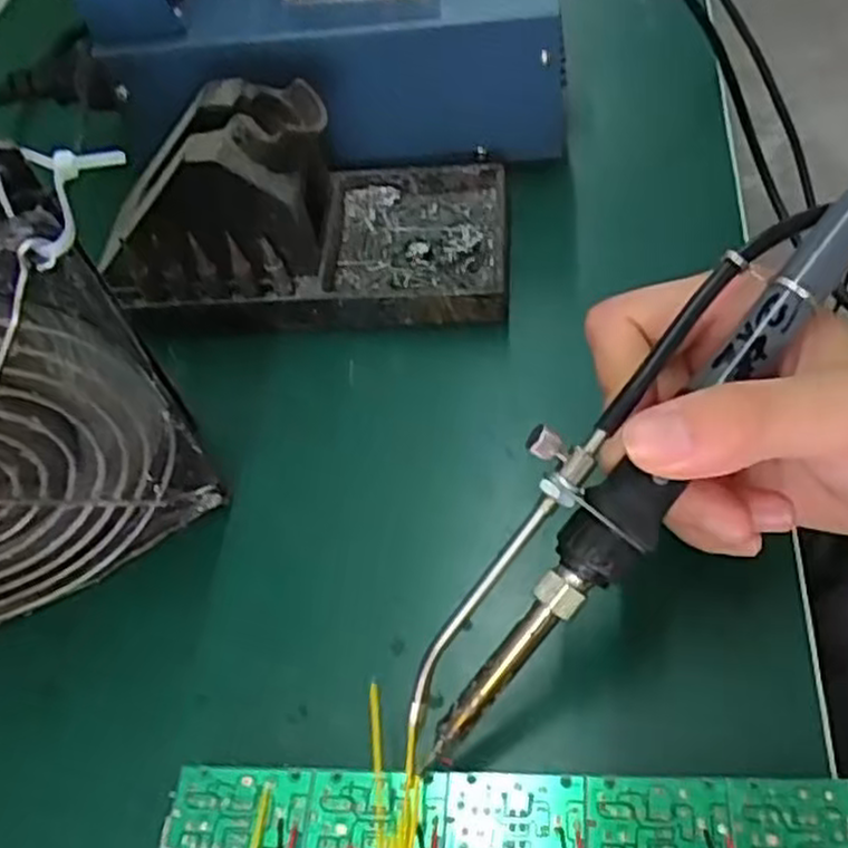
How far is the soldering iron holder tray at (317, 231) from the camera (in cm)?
31.2
